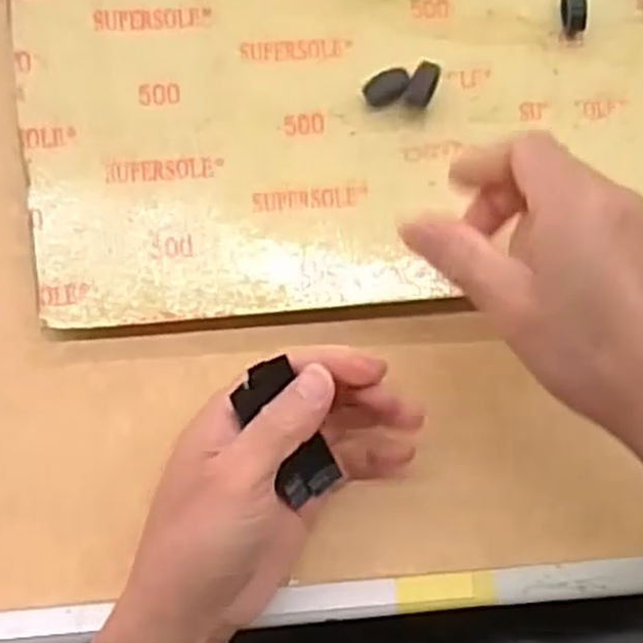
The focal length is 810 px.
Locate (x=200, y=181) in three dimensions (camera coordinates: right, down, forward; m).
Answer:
(-0.055, -0.063, 0.393)

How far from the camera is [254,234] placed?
1.271 feet

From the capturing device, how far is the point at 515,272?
0.297 metres

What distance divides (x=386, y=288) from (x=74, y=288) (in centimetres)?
14.4

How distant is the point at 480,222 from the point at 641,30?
0.153m

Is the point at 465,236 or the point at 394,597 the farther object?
the point at 394,597

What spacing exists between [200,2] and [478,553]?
29.5 centimetres

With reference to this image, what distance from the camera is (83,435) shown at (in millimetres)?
383

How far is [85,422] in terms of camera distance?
38.4 centimetres

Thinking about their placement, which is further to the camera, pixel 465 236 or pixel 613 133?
pixel 613 133

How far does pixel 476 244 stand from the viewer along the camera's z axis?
0.307 meters

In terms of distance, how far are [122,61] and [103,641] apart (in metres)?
0.262

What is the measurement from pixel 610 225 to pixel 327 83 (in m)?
0.177

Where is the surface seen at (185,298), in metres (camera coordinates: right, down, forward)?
(-0.062, -0.009, 0.385)

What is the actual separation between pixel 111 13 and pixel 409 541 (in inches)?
11.20

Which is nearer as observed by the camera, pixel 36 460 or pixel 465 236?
pixel 465 236

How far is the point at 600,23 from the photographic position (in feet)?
1.355

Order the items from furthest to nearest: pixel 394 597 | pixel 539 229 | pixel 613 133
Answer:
pixel 613 133
pixel 394 597
pixel 539 229

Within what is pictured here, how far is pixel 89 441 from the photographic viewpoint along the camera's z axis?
0.382 metres

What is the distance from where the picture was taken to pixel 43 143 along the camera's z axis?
1.296 feet

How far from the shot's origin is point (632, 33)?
411 millimetres

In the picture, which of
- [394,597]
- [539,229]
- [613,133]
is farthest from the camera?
[613,133]

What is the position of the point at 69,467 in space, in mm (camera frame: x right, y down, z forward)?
(-117, 69, 380)
